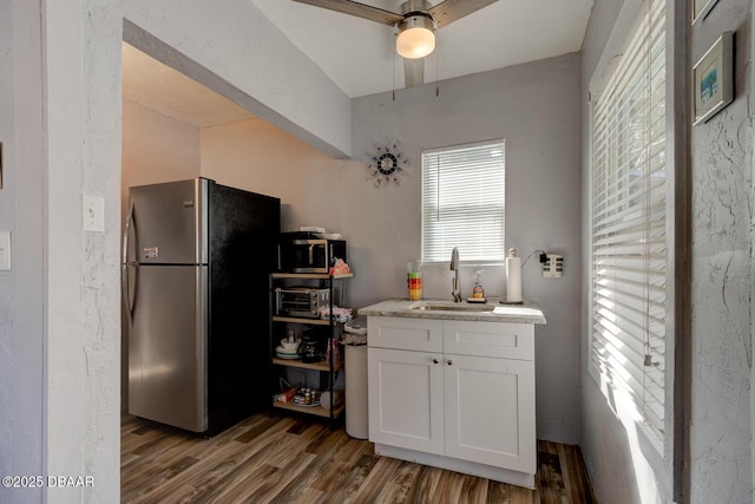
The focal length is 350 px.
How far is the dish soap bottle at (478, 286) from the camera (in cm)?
228.1
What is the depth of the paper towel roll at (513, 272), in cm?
220.5
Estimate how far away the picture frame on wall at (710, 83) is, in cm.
59.5
